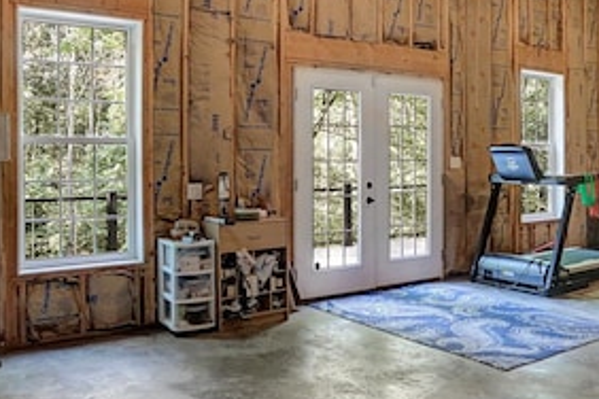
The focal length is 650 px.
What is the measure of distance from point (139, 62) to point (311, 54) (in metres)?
1.64

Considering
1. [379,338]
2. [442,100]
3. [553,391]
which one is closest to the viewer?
[553,391]

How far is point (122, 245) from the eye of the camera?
5.07 meters

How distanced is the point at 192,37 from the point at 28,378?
9.23ft

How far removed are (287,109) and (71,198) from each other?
2.01 m

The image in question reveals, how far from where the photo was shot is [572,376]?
3961mm

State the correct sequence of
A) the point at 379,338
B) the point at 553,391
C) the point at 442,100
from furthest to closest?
1. the point at 442,100
2. the point at 379,338
3. the point at 553,391

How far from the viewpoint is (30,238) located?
4.70 metres

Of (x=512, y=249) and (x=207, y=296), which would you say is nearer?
(x=207, y=296)

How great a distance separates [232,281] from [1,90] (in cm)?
218

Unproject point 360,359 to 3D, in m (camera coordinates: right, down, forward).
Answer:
(0.40, 1.05, 4.35)

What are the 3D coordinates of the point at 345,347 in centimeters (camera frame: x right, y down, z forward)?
(32, 103, 463)

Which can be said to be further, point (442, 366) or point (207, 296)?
point (207, 296)

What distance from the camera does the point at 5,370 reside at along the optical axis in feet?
13.5

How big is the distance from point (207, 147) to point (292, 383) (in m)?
2.22

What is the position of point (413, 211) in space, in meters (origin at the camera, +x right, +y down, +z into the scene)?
(1.17, 0.11, 6.73)

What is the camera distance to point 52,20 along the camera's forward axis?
4.70 m

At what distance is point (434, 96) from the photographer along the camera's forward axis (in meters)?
6.82

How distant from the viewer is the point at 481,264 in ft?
22.3

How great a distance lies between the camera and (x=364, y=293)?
6303mm

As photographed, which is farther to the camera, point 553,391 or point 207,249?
point 207,249

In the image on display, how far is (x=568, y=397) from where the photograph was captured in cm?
363

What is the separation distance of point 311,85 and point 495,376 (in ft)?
10.1
